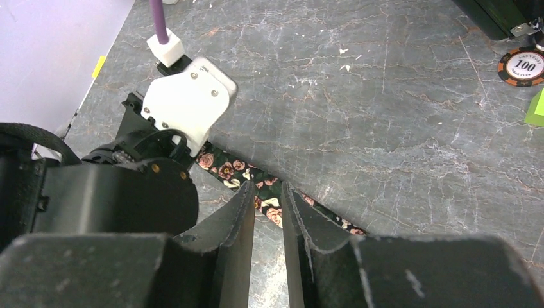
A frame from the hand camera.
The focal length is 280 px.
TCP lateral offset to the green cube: 8.7 in right.
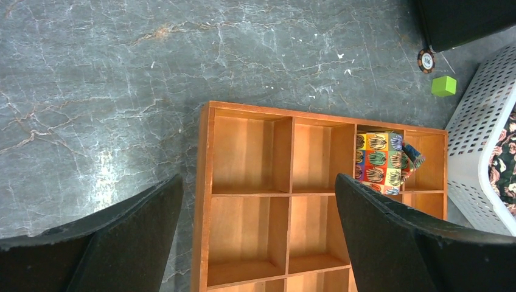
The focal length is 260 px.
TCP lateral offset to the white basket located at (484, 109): 12.8 in right.
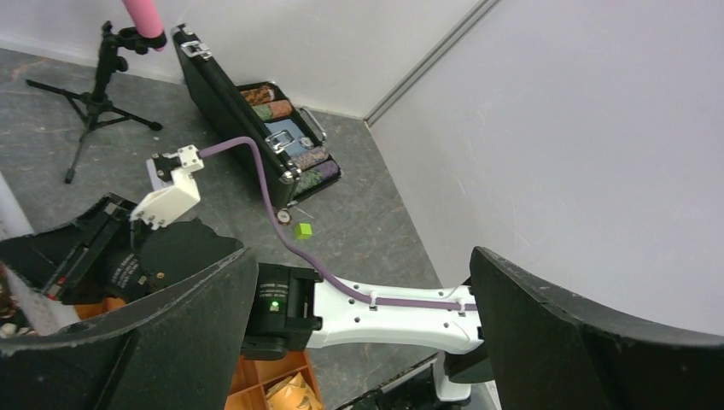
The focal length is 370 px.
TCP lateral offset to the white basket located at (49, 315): 11.5 in left.
